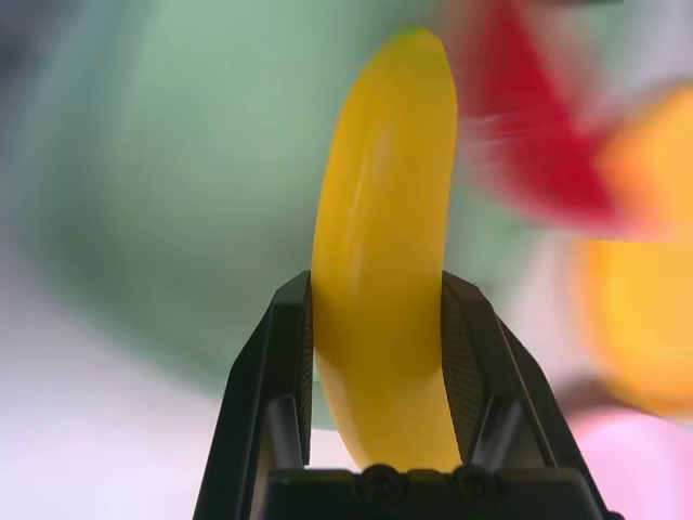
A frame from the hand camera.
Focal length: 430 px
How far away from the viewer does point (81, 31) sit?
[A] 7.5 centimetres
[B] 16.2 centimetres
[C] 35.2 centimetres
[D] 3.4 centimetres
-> B
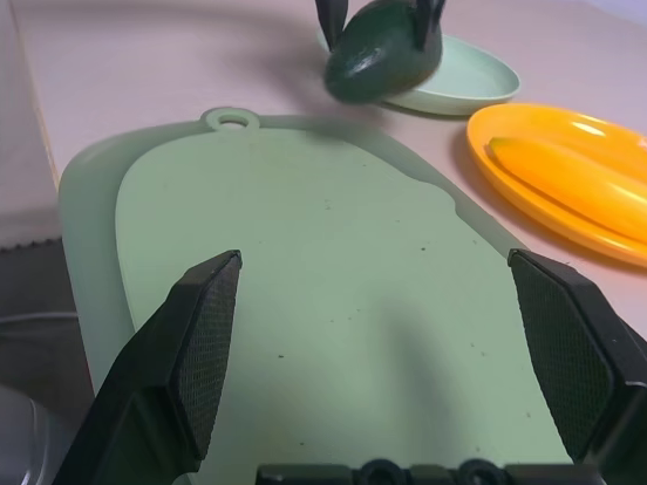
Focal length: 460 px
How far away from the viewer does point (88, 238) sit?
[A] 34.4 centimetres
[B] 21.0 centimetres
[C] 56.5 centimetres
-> B
